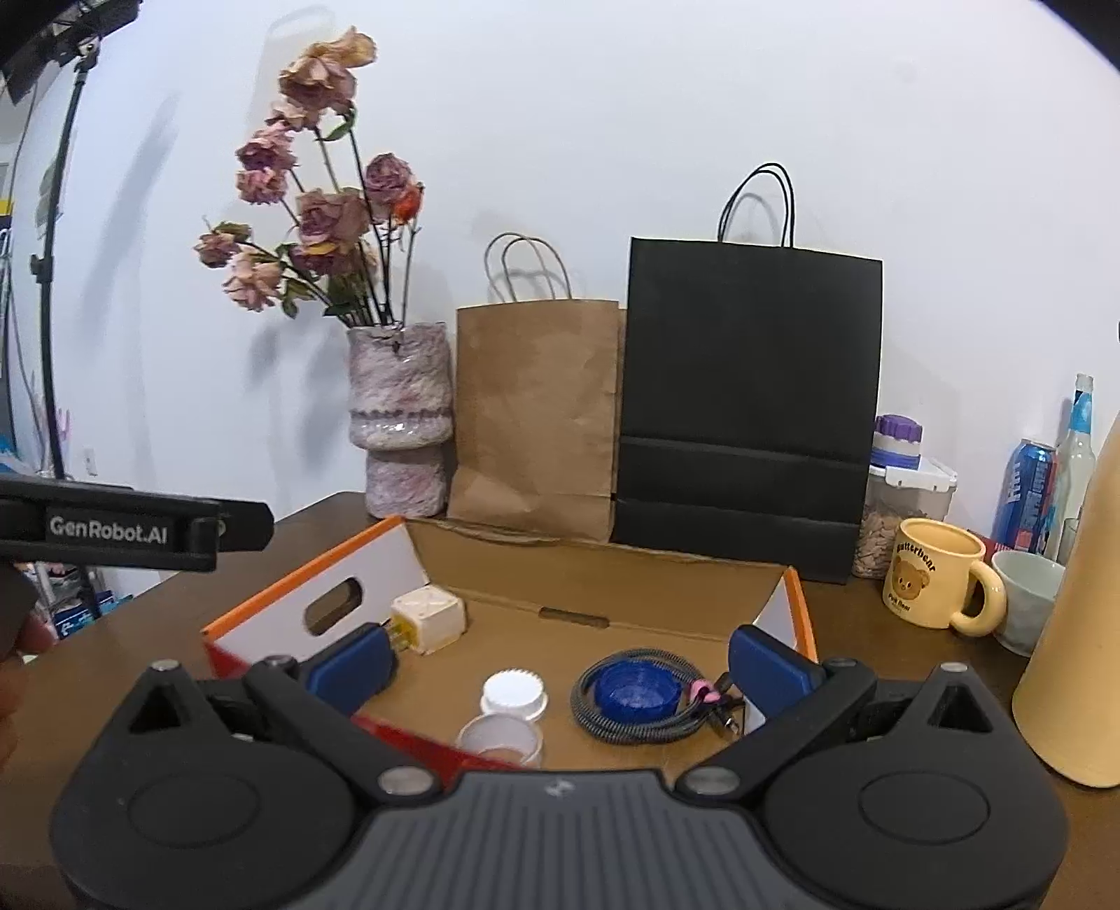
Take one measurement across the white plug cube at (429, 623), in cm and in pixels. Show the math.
Actual size ≈ 5.0 cm
Edges: (415, 589), (440, 649)
Size in pixels = sqrt((440 - 415)^2 + (649 - 589)^2) = 65 px
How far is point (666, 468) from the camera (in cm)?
50.7
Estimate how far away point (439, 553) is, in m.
0.447
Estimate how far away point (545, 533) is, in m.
0.596
